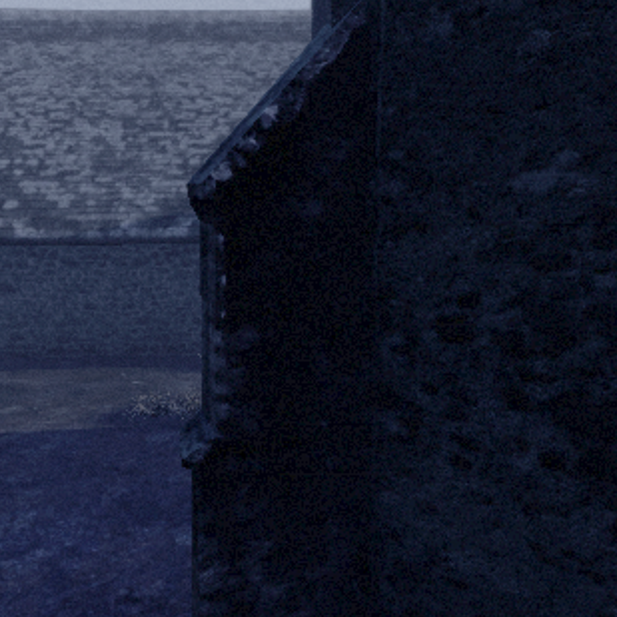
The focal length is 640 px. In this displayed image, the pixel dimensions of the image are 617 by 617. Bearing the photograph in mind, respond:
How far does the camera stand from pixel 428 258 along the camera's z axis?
426 centimetres

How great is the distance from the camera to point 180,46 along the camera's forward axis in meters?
19.9

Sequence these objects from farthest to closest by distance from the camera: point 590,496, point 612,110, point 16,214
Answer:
point 16,214, point 590,496, point 612,110

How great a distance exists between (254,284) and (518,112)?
75.4 inches

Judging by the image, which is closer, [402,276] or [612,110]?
[612,110]

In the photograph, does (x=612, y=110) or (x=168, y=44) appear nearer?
(x=612, y=110)

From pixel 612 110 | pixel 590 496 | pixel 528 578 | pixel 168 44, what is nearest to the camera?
pixel 612 110

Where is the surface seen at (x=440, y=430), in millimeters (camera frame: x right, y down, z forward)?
(918, 867, 4383)

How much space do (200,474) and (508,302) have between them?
7.86 feet

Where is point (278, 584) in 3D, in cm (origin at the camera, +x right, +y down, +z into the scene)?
(-24, 218, 482)

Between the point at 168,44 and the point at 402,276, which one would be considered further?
the point at 168,44

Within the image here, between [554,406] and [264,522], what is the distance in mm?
2258

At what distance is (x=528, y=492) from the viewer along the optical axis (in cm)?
404

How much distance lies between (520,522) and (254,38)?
18844 millimetres

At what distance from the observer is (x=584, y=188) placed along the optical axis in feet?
11.8

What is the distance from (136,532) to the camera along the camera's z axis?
757 cm

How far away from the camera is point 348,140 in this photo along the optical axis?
4.41 metres

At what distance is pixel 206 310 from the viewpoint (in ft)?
15.2

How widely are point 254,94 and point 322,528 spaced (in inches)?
614

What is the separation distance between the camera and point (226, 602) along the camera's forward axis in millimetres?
4701

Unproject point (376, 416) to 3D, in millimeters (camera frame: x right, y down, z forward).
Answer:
(506, 825, 4707)

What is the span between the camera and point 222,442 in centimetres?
449

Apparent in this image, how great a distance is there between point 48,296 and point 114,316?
159cm
